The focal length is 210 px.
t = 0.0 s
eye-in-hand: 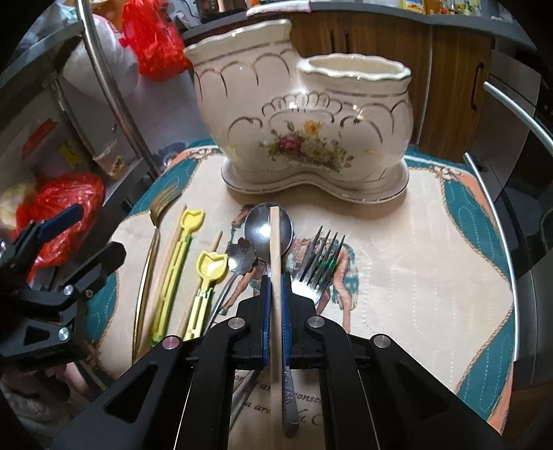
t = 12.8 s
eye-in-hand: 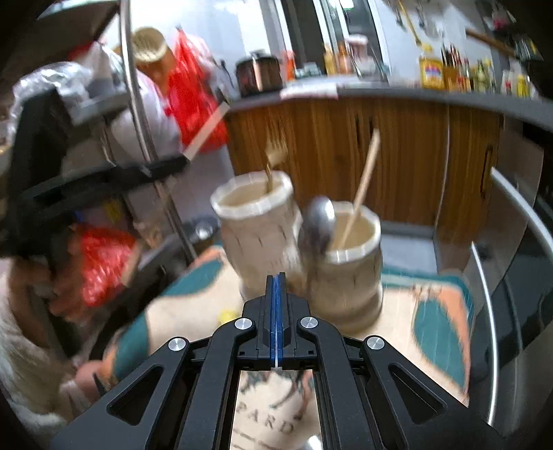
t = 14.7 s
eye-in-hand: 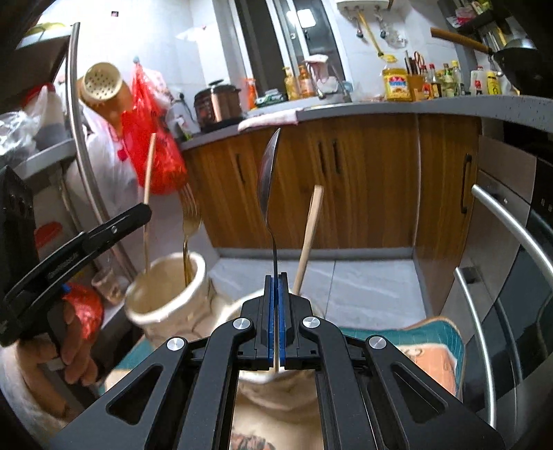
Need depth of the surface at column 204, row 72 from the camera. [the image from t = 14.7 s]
116.5 cm
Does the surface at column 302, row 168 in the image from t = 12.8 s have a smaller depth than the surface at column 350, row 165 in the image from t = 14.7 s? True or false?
false
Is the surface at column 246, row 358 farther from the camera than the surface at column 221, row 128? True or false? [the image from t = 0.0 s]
false
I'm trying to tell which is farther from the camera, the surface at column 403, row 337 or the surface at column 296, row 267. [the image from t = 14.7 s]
the surface at column 296, row 267
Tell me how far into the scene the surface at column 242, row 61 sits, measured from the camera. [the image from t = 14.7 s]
130.0 cm
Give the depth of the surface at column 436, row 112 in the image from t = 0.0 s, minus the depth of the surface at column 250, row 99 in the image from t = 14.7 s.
-80.8 cm
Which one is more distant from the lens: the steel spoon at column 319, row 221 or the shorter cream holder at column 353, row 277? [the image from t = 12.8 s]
the shorter cream holder
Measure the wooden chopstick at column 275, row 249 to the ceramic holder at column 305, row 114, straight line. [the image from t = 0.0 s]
9.1 cm
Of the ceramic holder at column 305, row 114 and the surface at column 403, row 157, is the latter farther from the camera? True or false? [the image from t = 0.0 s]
true
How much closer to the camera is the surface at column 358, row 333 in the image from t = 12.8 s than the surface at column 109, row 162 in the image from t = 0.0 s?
16.2 cm
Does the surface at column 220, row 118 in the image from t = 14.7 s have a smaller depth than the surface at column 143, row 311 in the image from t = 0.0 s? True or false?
false
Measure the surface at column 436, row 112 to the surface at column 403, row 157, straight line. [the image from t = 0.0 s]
72.6 cm
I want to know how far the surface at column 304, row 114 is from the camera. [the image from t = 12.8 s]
91.1 cm
